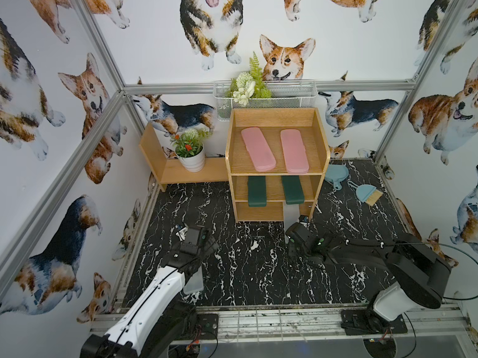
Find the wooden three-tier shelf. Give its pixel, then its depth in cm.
(314, 141), 86.2 cm
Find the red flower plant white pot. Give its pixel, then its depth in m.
(189, 148), 0.994 m
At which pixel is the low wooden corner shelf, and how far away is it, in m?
(168, 171), 1.117 m
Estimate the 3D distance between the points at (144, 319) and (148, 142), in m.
0.655
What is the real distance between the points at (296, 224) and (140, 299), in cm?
45.5
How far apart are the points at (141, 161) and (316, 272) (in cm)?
84.3
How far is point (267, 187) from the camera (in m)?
0.910
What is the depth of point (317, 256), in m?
0.653
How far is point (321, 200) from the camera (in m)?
1.085
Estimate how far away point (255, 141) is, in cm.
84.0
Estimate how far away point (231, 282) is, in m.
0.849
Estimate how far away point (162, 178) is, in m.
1.082
